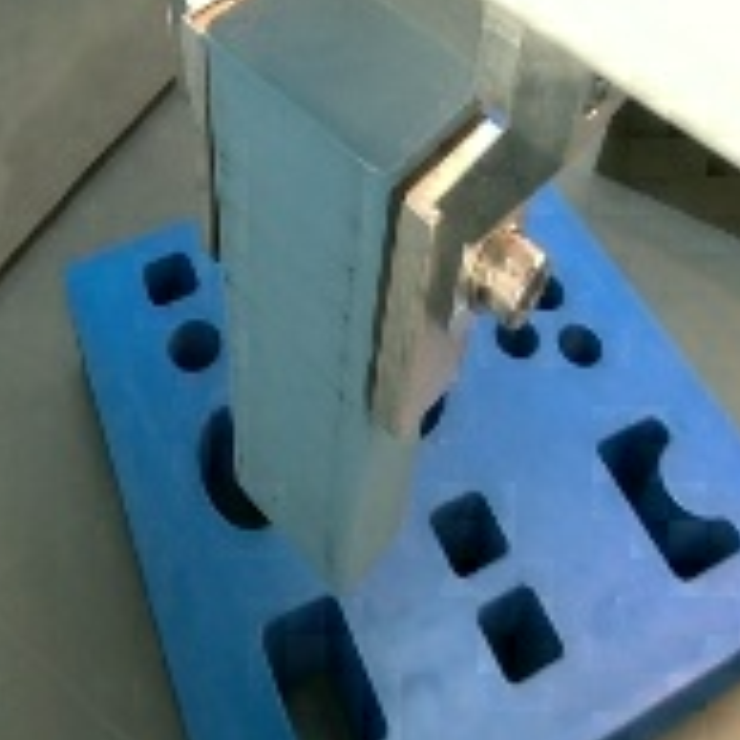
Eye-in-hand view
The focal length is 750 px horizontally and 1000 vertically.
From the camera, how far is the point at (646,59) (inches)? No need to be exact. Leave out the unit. 3
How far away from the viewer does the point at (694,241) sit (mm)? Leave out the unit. 452
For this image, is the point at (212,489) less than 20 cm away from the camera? No.
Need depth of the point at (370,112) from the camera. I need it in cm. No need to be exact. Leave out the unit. 12
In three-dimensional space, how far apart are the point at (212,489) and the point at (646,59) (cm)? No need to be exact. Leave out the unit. 26
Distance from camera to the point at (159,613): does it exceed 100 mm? Yes.
